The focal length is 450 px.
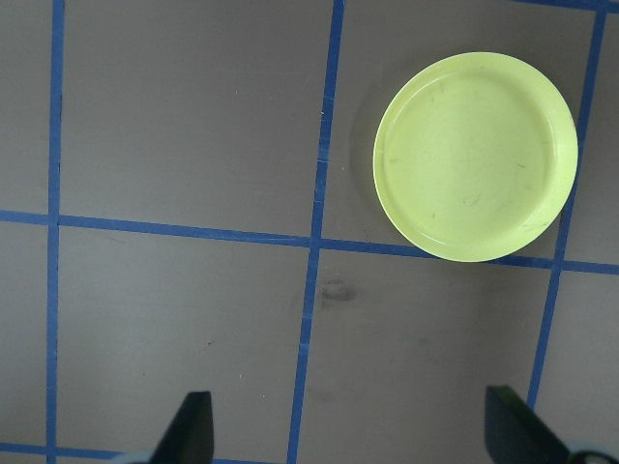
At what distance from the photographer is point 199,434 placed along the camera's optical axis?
0.129 metres

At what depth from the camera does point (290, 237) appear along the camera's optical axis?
16.65 inches

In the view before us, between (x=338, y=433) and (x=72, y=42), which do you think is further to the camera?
(x=338, y=433)

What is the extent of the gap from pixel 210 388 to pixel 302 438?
0.353 feet

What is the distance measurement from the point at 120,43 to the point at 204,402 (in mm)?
361

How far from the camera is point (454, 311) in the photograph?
440mm

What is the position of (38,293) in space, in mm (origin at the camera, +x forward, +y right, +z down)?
(425, -262, 59)

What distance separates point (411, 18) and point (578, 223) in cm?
24.9

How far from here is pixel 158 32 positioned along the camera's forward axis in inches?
15.35

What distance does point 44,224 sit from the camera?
0.414 metres

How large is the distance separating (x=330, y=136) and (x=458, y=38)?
143 mm

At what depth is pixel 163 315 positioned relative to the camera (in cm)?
43.2

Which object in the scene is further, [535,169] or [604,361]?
[604,361]

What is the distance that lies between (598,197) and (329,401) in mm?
328

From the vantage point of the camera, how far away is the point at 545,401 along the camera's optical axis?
458 mm

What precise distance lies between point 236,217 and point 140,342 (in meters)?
0.157

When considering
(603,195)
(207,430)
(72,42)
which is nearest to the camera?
(207,430)

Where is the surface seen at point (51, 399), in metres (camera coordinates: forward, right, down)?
(0.443, -0.260, 0.168)

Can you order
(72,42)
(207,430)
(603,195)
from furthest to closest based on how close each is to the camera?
1. (603,195)
2. (72,42)
3. (207,430)

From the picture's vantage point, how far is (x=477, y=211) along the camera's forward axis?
0.420m

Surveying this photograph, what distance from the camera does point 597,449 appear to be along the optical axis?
0.469 meters

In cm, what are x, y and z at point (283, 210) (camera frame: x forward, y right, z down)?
(41.9, -2.8, -2.0)

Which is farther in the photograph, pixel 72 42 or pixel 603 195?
pixel 603 195
